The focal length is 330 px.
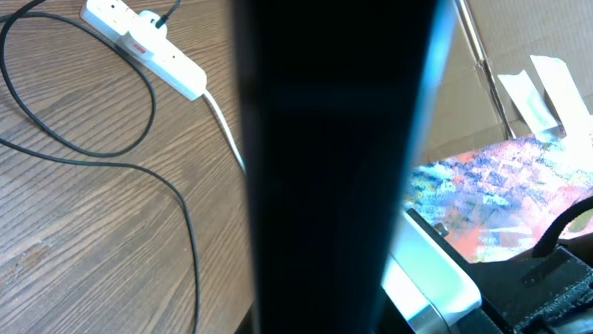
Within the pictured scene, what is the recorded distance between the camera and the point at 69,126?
1.306 ft

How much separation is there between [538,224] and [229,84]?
962 millimetres

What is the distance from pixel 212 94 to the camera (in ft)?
2.065

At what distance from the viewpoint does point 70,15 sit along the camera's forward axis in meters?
0.444

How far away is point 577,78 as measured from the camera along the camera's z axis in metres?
0.743

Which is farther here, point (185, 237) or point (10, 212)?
point (185, 237)

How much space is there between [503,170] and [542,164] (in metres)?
0.090

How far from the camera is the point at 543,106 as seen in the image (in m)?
0.790

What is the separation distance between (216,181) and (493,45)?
0.708m

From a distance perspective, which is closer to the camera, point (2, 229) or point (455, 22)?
point (2, 229)

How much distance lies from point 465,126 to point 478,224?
345 millimetres

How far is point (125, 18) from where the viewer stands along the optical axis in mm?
477

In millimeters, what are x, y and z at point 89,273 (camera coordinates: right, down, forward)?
(-239, 123, 366)

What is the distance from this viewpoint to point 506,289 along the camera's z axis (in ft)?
0.318

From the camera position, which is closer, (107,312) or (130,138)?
(107,312)

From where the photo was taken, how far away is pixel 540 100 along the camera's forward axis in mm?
786

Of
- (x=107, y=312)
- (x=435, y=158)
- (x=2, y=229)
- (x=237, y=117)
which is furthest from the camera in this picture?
(x=435, y=158)

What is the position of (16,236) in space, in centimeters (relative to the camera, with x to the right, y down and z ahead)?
(-28.8, 7.1, 32.4)

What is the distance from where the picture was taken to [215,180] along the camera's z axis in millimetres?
569

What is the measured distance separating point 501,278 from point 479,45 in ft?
2.758

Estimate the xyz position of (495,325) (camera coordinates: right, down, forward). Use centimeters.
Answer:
(5.7, 4.6, 9.3)

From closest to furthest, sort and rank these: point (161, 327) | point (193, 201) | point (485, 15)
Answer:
point (161, 327) < point (193, 201) < point (485, 15)

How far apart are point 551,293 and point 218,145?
1.826 ft
